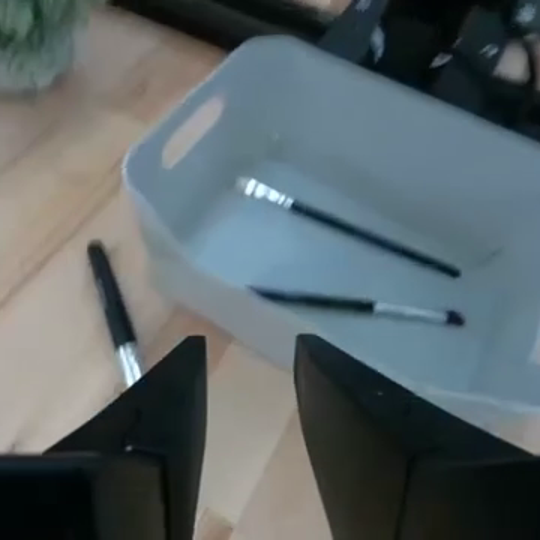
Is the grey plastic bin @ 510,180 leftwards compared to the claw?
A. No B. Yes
A
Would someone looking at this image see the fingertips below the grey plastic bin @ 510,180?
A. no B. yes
B
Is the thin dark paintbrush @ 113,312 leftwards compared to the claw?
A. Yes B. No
A
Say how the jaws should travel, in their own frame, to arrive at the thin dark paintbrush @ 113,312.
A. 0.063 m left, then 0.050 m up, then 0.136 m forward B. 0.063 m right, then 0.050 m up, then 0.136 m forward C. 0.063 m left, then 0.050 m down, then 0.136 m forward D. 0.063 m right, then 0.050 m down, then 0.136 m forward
C
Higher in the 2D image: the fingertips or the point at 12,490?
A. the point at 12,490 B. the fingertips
B
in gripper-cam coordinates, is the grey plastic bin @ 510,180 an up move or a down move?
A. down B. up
B
